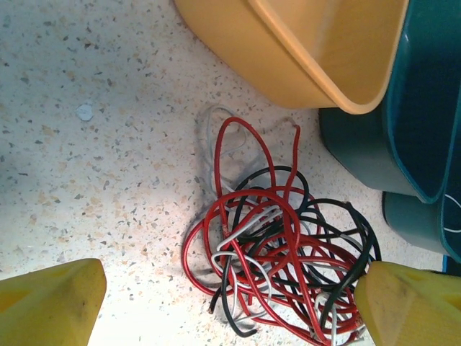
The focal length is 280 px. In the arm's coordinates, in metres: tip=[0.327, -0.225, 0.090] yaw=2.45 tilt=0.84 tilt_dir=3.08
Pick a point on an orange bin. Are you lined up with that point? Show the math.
Orange bin: at (292, 58)
Going straight down, the gripper lands at: (138, 233)
Error right in the picture ≈ 0.053 m
Error up in the picture ≈ 0.091 m
Picture right, in the arm's axes = (cos(yaw), sin(yaw)) = (cos(2.45), sin(2.45)) = (-0.770, 0.638)
Picture up, in the arm's axes = (-sin(yaw), cos(yaw)) = (-0.638, -0.770)
Move = error right × picture right + error up × picture up = 0.053 × (-0.770, 0.638) + 0.091 × (-0.638, -0.770) = (-0.099, -0.036) m
Target = tip + move = (0.327, -0.225) + (-0.099, -0.036) = (0.228, -0.261) m
Distance to move = √((-0.099)² + (-0.036)²) = 0.105 m
Lined up (within 0.02 m)? 0.105 ≥ 0.02, so no
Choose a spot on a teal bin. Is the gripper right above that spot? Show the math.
Teal bin: at (404, 147)
Going straight down, the gripper lands at: (138, 233)
Error right in the picture ≈ 0.308 m
Error up in the picture ≈ 0.059 m
Picture right, in the arm's axes = (cos(yaw), sin(yaw)) = (cos(2.45), sin(2.45)) = (-0.770, 0.638)
Picture up, in the arm's axes = (-sin(yaw), cos(yaw)) = (-0.638, -0.770)
Move = error right × picture right + error up × picture up = 0.308 × (-0.770, 0.638) + 0.059 × (-0.638, -0.770) = (-0.275, 0.151) m
Target = tip + move = (0.327, -0.225) + (-0.275, 0.151) = (0.052, -0.074) m
Distance to move = √((-0.275)² + 0.151²) = 0.314 m
Lined up (within 0.02 m)? 0.314 ≥ 0.02, so no
